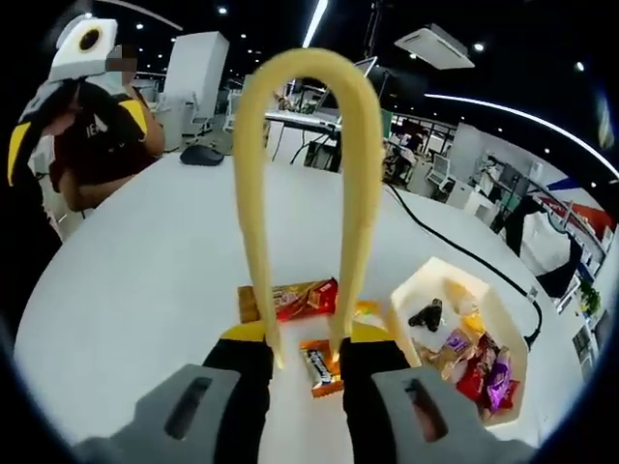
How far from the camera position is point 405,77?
123.9 cm

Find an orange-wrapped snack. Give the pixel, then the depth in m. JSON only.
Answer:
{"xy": [321, 367], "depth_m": 0.105}

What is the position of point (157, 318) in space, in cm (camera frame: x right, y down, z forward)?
(-10.5, 6.2, 10.4)

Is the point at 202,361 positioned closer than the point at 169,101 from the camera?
Yes

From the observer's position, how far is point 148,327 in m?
0.096

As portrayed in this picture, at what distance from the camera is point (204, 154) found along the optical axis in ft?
1.156

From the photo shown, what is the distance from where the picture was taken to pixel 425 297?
17.9 cm

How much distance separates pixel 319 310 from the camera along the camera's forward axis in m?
0.143

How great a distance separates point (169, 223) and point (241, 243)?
90mm

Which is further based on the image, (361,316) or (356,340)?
(361,316)

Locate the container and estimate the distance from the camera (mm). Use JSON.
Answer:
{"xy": [426, 280], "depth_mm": 183}

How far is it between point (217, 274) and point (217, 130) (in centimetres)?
462.8

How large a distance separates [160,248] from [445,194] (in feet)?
12.400

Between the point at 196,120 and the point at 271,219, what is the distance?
13.028 ft

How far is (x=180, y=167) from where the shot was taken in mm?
325

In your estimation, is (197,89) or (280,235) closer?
(280,235)

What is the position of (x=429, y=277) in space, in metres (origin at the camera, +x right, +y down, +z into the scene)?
(0.134, 0.052, 0.189)

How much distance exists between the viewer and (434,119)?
4148 millimetres

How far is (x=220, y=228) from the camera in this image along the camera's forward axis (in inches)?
8.21
